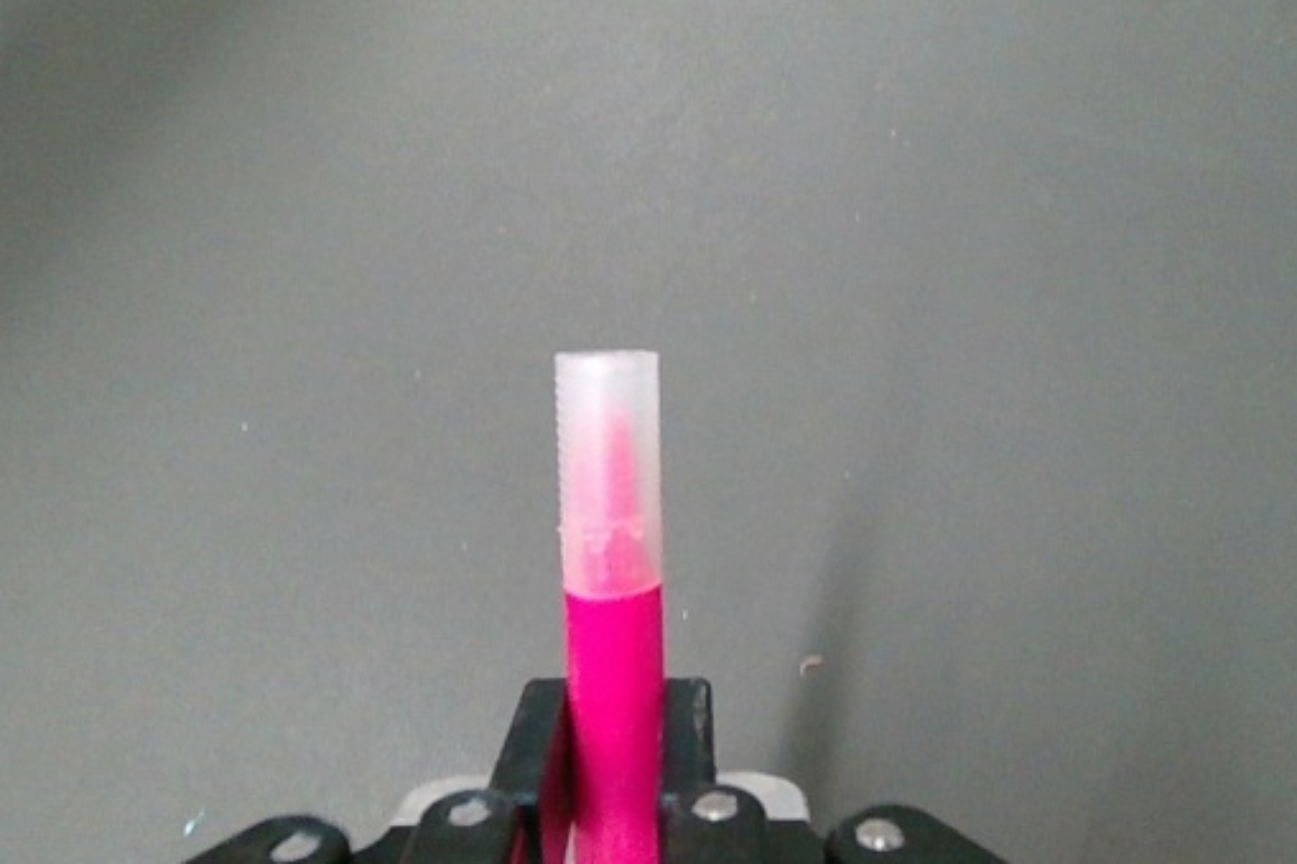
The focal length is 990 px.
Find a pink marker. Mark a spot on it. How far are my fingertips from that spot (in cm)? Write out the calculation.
Where the fingertips would meet: at (621, 784), depth ≈ 16.4 cm
Pink marker: at (610, 630), depth ≈ 14.9 cm
Ahead = object depth - fingertip depth = 14.9 - 16.4 = -1.5 cm
Right of the fingertips ≈ -0.1 cm
Down from the fingertips ≈ -2.9 cm
Distance = √(ahead² + right² + down²) = √((-1.5)² + (-0.1)² + (-2.9)²) = 3.3 cm
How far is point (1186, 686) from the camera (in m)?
0.334
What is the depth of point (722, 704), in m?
0.329
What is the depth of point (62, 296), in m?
0.394
